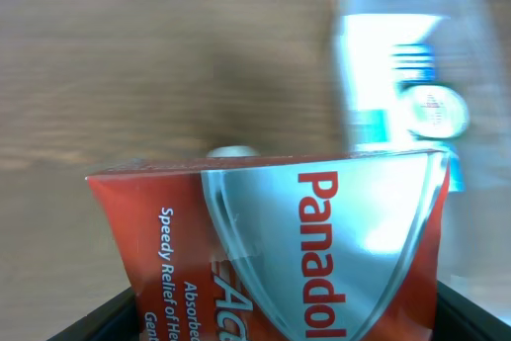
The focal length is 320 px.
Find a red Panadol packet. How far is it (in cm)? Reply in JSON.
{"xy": [278, 247], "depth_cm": 6.6}
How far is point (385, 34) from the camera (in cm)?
33.0
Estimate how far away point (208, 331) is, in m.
0.07
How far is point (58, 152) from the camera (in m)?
0.31
